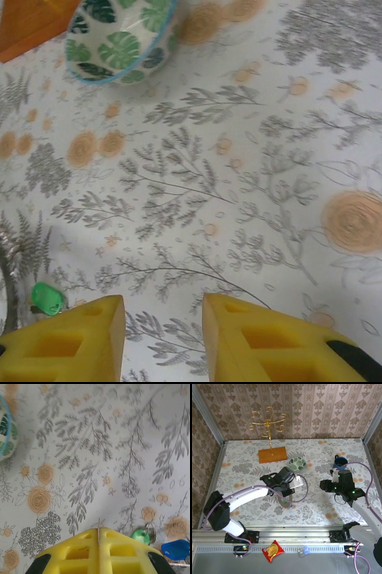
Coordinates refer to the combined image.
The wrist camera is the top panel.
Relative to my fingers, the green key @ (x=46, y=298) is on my left.
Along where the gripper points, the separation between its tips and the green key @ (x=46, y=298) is 6 in.
